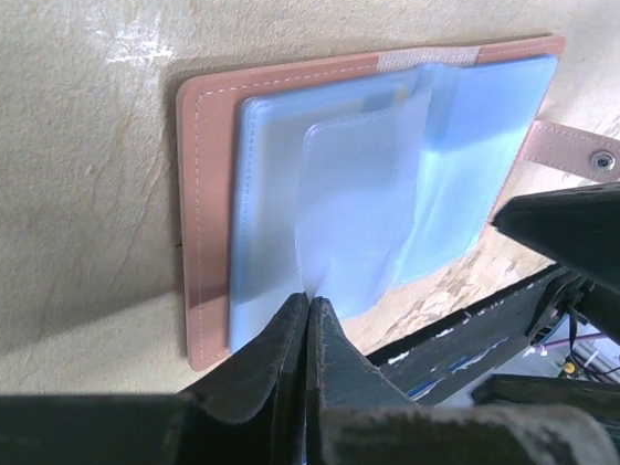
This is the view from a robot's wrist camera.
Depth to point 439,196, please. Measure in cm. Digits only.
19.1
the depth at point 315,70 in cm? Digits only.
12.2
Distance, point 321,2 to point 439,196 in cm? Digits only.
10.2
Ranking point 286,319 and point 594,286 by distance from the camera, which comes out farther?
point 594,286
